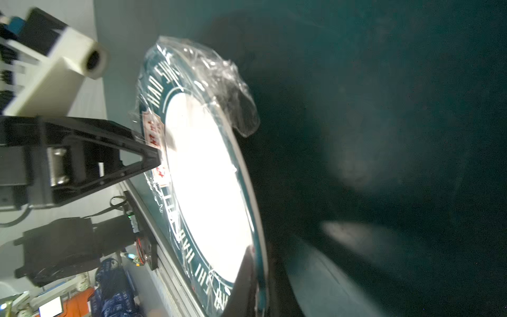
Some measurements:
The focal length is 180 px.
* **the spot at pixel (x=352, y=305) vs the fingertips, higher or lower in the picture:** Lower
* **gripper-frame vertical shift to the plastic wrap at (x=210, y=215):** Down 0.024 m
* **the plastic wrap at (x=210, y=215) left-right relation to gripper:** Left
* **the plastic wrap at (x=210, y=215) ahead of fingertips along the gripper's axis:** 0.056 m
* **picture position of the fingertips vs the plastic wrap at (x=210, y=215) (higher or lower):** Lower
